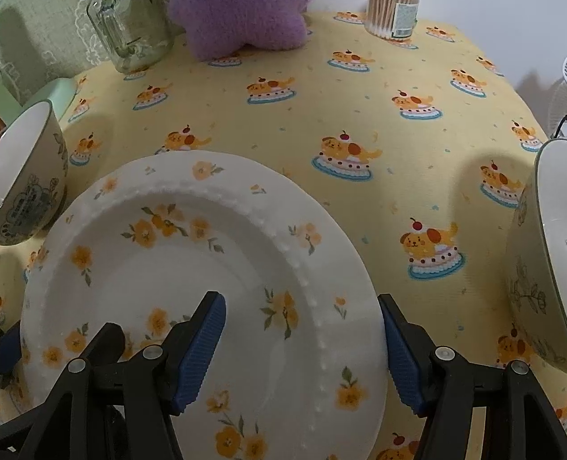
### Need depth of the yellow-clothed counter at [390, 100] from the camera. Reply in plain English.
From the viewpoint of this photo, the yellow-clothed counter at [390, 100] is 18.4 centimetres away.

### What is the depth value of the point at [197, 41]? Reply in plain English.
As far as I can tell, the point at [197, 41] is 20.8 centimetres from the camera.

### In this picture, how far from the camera is the point at [410, 311]? Reply in plain English.
In camera coordinates, the point at [410, 311] has a depth of 12.4 centimetres.

### Give me the range from the camera to the point at [224, 311]. Reply in plain English.
Along the camera's viewing axis, the point at [224, 311] is 11.7 centimetres out.

